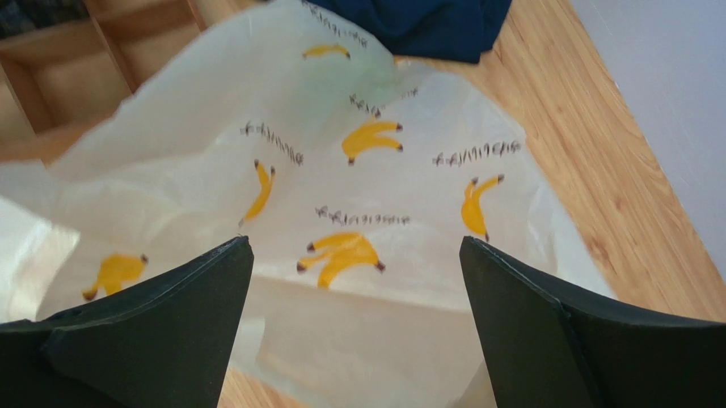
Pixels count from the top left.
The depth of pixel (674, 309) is 491 mm.
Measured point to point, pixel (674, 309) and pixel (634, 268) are 83 mm apart.
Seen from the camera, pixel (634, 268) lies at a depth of 483 mm.
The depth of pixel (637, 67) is 462 mm.
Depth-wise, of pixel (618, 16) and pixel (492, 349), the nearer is pixel (492, 349).
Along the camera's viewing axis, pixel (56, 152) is 332 mm out.
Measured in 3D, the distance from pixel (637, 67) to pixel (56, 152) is 658 mm.
